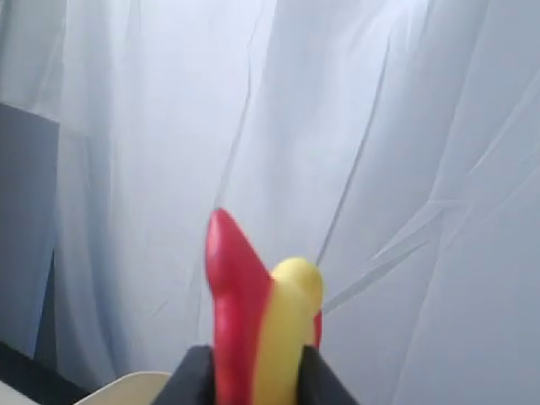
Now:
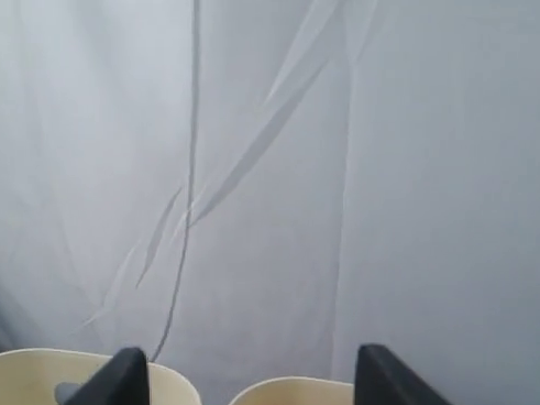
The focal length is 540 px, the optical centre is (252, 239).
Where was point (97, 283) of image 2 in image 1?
hidden
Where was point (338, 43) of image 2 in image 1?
[433, 238]
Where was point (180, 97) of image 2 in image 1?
[316, 242]
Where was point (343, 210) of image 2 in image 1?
[411, 352]
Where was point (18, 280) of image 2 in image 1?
[152, 334]
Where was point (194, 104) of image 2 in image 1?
[324, 248]
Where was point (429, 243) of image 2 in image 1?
[470, 396]
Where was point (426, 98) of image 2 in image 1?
[487, 291]
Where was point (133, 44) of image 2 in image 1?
[295, 201]
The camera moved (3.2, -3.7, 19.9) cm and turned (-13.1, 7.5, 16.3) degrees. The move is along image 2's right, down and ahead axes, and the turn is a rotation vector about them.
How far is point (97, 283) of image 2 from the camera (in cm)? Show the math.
Match in image 1: hidden, so can't triangulate
Depth by eye ≈ 60.5 cm
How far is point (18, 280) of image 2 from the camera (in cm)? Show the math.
Match in image 1: (152, 334)
Lens distortion: small
With the camera's turn undone = (152, 334) rotated by (13.1, -7.5, -16.3) degrees = (94, 247)
Disparity in x = 94 - 18 = 76 px
Pixels from centre = 94 - 252 = -158 px
Depth = (focal length · move right - pixels from centre · move ahead) / disparity = (540 · 3.2 - (-158) · 19.9) / 76 = (1728 - (-3144.2)) / 76 = 4872.2 / 76 = 64.1 cm
